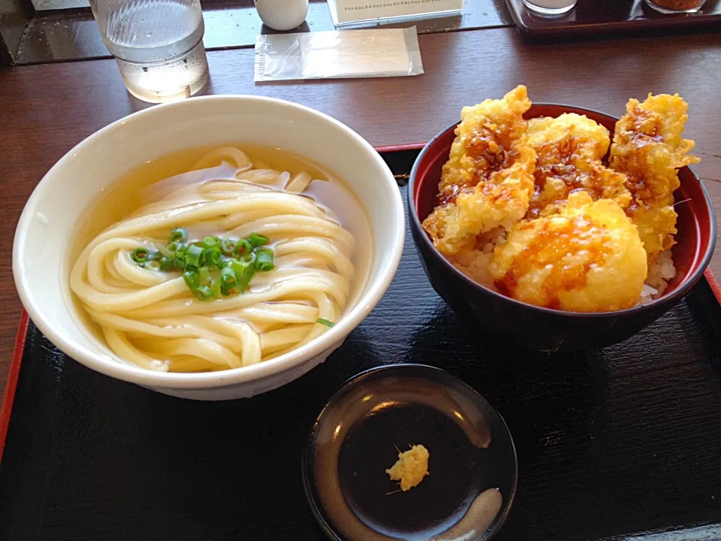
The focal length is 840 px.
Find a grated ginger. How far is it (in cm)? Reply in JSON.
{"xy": [410, 467], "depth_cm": 41.0}
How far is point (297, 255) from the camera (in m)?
0.47
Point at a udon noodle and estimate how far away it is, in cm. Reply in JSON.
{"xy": [230, 318], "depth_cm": 43.7}
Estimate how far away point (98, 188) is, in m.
0.47
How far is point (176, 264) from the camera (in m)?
0.45
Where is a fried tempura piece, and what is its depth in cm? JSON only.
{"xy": [652, 164], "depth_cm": 44.0}
